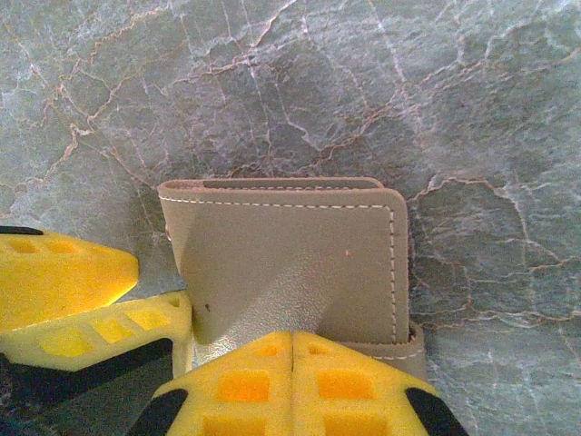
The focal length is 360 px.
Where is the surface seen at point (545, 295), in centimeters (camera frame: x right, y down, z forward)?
(5.9, 1.9, 8.3)

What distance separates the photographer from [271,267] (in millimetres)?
96

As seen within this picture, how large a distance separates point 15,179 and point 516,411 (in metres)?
0.222

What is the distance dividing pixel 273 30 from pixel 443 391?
112 mm

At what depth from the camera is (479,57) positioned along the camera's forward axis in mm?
74

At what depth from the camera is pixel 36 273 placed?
116 millimetres

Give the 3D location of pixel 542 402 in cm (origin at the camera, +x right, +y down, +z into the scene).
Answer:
(6.4, 4.9, 9.1)

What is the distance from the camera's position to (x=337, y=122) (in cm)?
9.2

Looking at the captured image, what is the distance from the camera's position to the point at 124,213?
0.467 ft

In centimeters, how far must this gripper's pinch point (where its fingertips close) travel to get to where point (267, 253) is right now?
2.6

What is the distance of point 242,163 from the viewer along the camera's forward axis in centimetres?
10.9

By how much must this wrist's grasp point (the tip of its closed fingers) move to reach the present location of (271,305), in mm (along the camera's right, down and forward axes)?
(-7, -9, 8)

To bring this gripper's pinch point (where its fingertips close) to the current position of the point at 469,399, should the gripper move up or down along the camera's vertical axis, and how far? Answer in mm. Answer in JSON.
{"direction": "down", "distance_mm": 17}

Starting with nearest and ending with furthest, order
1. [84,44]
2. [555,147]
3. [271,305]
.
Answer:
[555,147] → [271,305] → [84,44]

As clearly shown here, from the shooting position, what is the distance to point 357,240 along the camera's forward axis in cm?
8.4

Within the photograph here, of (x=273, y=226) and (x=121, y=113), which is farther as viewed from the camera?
(x=121, y=113)

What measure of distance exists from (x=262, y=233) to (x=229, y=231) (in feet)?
0.035

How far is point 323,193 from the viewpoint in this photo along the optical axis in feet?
0.276

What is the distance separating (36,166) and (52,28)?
0.207 feet

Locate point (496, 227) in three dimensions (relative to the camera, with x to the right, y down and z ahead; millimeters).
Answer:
(48, 3, 83)

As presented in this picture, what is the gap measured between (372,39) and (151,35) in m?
0.070

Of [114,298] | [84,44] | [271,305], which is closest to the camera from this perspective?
[271,305]

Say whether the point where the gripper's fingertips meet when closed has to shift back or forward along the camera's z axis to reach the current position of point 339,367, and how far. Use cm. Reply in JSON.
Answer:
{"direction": "back", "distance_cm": 2.2}

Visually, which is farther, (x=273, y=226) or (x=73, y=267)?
(x=73, y=267)

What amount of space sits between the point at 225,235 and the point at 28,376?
52 mm

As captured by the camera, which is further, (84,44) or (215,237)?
(84,44)

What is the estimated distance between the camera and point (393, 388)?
0.064 meters
